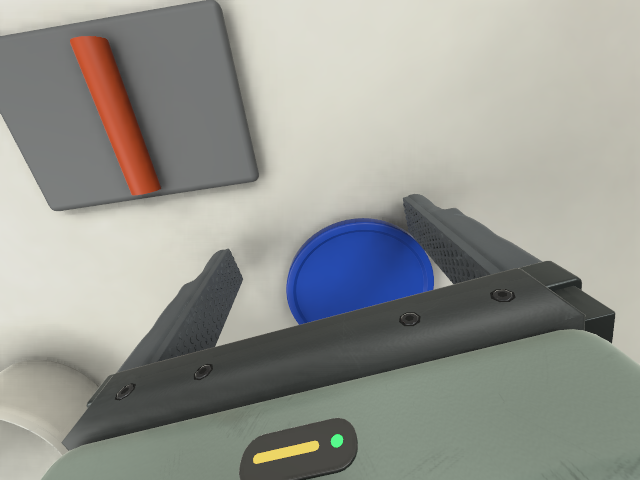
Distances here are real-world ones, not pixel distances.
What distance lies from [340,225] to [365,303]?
0.208 feet

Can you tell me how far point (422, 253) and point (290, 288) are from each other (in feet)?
0.30

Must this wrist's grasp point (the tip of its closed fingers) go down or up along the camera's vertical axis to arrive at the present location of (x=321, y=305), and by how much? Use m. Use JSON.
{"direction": "down", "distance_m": 0.047}

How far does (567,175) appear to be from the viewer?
18.7 cm

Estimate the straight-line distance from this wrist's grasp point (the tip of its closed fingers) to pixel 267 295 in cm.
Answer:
6.4

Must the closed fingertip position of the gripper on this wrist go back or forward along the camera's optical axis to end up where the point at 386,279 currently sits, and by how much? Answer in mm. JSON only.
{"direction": "forward", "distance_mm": 20}

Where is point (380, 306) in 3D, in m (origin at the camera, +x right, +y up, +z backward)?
(0.015, -0.017, -0.073)

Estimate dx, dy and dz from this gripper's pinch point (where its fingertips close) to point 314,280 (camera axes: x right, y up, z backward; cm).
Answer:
(-0.3, -2.8, -1.9)

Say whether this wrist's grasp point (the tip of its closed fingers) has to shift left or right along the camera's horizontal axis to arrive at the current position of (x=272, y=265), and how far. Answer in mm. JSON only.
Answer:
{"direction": "left", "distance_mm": 33}

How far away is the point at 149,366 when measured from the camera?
0.08m

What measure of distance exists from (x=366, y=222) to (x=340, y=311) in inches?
2.78

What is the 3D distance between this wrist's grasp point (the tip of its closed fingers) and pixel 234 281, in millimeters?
57

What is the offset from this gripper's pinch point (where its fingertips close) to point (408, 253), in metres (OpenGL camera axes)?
(0.060, -0.009, -0.012)

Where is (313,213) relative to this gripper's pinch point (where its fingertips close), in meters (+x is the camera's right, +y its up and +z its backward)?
(-0.004, 0.018, -0.007)

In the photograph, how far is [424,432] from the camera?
1.71 inches

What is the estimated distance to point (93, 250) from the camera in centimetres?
20.0

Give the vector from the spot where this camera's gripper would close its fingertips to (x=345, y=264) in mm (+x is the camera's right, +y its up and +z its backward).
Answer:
(18, -16, -14)

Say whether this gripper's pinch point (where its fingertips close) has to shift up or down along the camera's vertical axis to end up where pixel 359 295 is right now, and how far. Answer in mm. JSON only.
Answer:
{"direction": "down", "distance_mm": 39}

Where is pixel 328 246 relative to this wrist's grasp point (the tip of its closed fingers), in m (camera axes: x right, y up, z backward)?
(0.006, -0.004, -0.009)

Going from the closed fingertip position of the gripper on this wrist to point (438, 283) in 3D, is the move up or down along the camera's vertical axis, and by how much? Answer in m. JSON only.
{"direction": "down", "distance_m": 0.032}
